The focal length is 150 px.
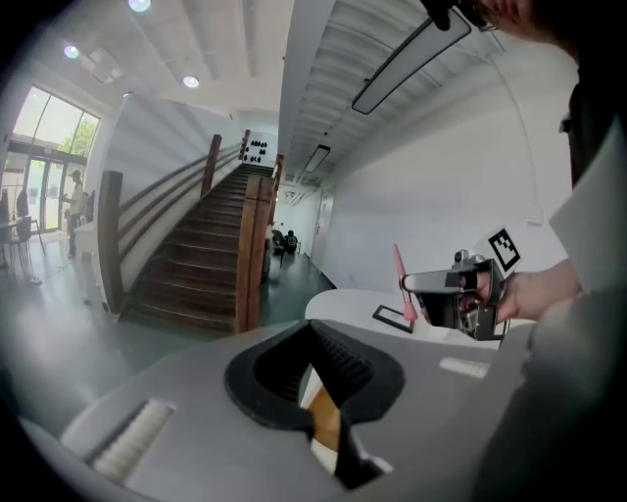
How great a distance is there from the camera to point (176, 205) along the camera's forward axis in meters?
1.673

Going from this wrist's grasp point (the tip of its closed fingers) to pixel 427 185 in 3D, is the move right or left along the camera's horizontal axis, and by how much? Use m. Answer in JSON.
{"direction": "right", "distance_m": 0.999}

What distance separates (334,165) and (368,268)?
2.719 metres

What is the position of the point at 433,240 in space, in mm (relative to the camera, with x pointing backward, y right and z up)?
(-973, 964, 65)

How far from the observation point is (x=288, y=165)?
3655mm

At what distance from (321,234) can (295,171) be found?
212.7 cm

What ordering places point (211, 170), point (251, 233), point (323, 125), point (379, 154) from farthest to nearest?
1. point (211, 170)
2. point (323, 125)
3. point (379, 154)
4. point (251, 233)

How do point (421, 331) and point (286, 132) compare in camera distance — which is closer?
point (421, 331)

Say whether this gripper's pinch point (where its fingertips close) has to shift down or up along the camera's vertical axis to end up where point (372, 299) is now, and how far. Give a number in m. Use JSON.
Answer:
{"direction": "down", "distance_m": 0.194}

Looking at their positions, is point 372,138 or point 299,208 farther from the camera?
point 299,208

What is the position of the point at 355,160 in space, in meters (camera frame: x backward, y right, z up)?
(-2.321, 0.773, 1.560)

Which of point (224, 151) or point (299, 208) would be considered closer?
point (224, 151)

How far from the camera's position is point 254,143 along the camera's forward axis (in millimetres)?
5688

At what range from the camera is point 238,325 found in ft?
3.183

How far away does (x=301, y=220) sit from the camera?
5828mm

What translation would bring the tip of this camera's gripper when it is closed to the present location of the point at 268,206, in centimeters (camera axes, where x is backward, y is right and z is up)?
(-77.5, -27.1, 31.9)

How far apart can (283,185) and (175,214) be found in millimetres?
3725

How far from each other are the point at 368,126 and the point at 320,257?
9.055 ft

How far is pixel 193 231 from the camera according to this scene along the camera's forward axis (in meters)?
1.680

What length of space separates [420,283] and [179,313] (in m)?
1.634

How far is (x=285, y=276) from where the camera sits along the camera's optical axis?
2.912m

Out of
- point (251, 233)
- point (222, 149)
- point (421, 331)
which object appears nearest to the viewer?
point (421, 331)

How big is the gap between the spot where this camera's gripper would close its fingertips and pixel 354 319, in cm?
45.2

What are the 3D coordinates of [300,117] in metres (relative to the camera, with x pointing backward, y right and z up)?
(-1.729, -0.157, 1.916)

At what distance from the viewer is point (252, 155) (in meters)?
5.777

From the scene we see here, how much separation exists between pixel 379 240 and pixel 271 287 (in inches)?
67.55

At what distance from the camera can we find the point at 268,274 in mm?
2633
